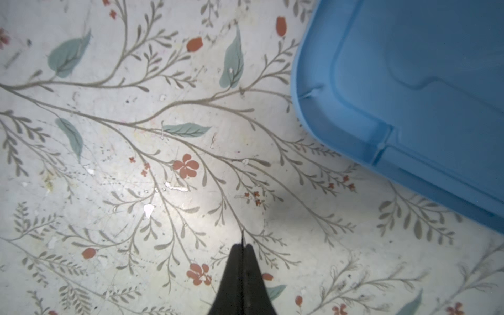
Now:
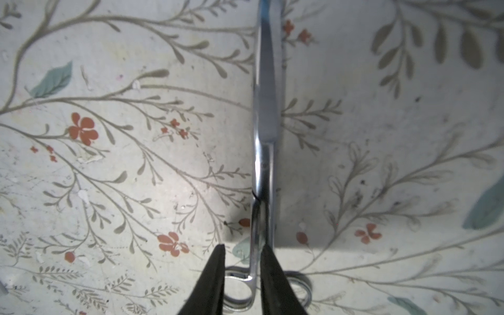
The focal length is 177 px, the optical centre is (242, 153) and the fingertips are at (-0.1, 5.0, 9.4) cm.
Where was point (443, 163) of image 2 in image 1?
[391, 280]
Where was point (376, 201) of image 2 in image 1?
[352, 290]
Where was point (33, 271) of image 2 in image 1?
[30, 254]
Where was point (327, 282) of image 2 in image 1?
out of view
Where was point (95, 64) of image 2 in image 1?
[226, 137]
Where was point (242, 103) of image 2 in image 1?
[304, 202]
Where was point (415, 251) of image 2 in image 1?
out of view
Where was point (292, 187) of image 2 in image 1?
[309, 263]
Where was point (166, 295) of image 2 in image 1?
out of view
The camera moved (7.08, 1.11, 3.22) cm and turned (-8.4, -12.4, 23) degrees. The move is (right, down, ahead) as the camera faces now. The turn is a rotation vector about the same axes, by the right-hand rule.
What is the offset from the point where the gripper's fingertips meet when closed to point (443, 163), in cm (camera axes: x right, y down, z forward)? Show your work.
In image 1: (391, 280)
Lens distortion: small
With the camera's turn undone = (391, 280) rotated by (8.4, 12.4, -23) degrees = (501, 186)
Disparity in x = 501 - 443 = 58 px
Pixels from centre = 501 - 242 = 259 px
Depth = (focal length * move right - pixels from centre * move ahead) / disparity = (177 * 7.08 - 259 * 3.22) / 58 = (1253.16 - 833.98) / 58 = 419.18 / 58 = 7.2 cm
Right of the camera = (x - centre x) * depth / focal length = (443 - 242) * 7.2 / 177 = 8.2 cm
Down from the camera = (y - centre y) * depth / focal length = (163 - 153) * 7.2 / 177 = 0.4 cm
From the fingertips = (right, down, depth) - fingertips = (8.2, 0.4, 7.2) - (-0.1, 5.0, 9.4) = (8.3, -4.6, -2.2) cm
Between the fingers? no
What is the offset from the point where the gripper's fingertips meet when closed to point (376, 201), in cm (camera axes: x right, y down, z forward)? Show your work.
In image 1: (352, 290)
Lens distortion: small
With the camera's turn undone = (352, 290) rotated by (8.4, 12.4, -23) degrees = (449, 210)
Disparity in x = 449 - 376 = 73 px
Pixels from centre = 449 - 242 = 207 px
Depth = (focal length * move right - pixels from centre * move ahead) / disparity = (177 * 7.08 - 207 * 3.22) / 73 = (1253.16 - 666.54) / 73 = 586.62 / 73 = 8.0 cm
Right of the camera ≈ 6.1 cm
Down from the camera ≈ 2.0 cm
From the fingertips = (right, down, depth) - fingertips = (6.1, 2.0, 8.0) - (-0.1, 5.0, 9.4) = (6.2, -3.0, -1.4) cm
Between the fingers? no
